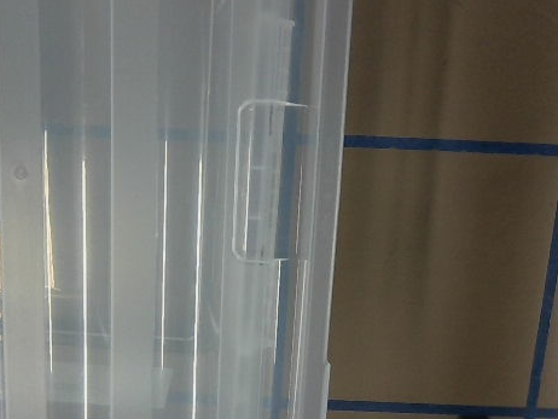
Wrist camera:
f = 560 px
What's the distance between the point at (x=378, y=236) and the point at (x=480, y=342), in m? 0.136
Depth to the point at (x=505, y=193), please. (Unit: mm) 492
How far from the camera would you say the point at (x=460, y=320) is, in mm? 506
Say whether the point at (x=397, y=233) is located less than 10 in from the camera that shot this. no
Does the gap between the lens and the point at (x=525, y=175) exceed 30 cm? yes
